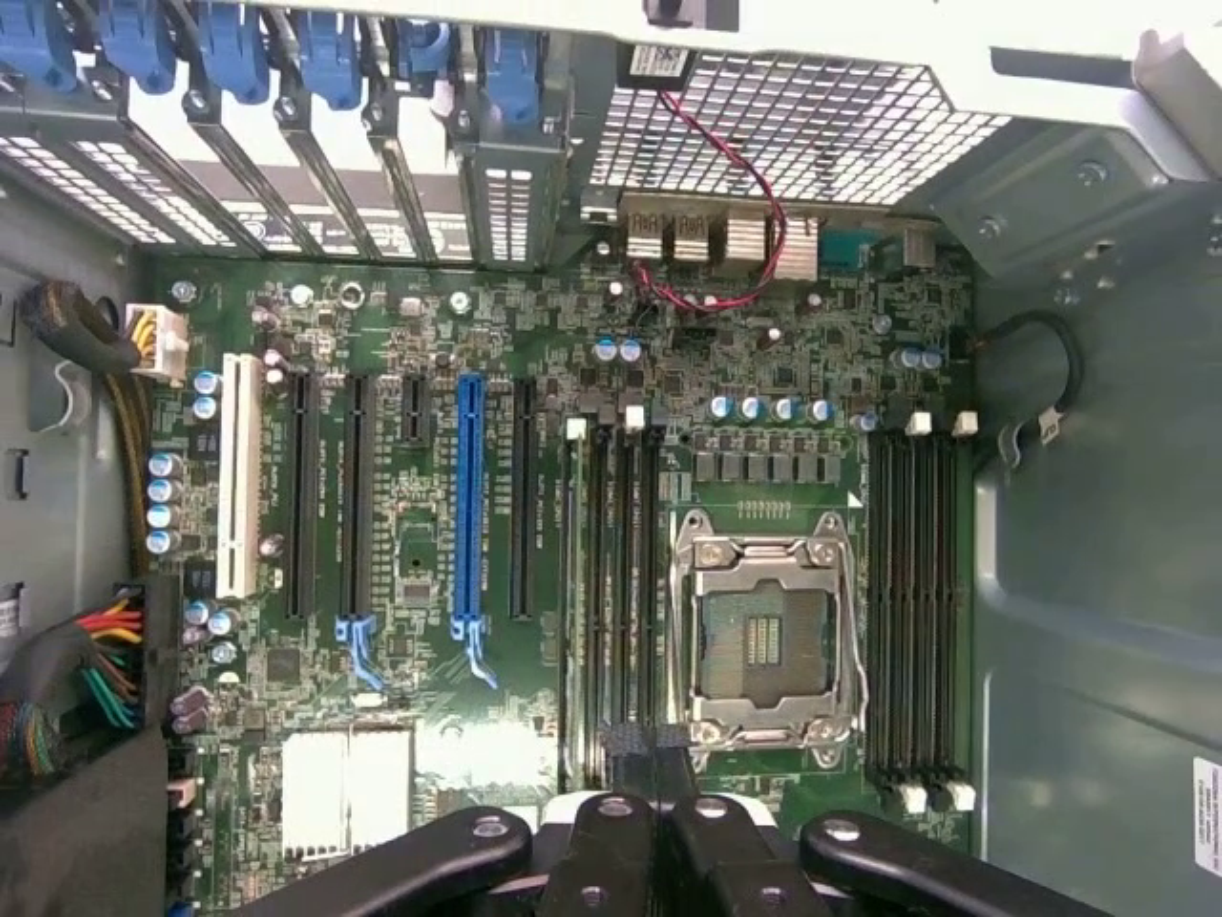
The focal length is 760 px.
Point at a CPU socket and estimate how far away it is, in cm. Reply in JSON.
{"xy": [766, 660], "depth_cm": 29.8}
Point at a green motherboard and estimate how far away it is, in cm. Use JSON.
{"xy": [333, 744], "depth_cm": 27.2}
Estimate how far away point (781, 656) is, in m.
0.299
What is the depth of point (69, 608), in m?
0.237
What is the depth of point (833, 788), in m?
0.303
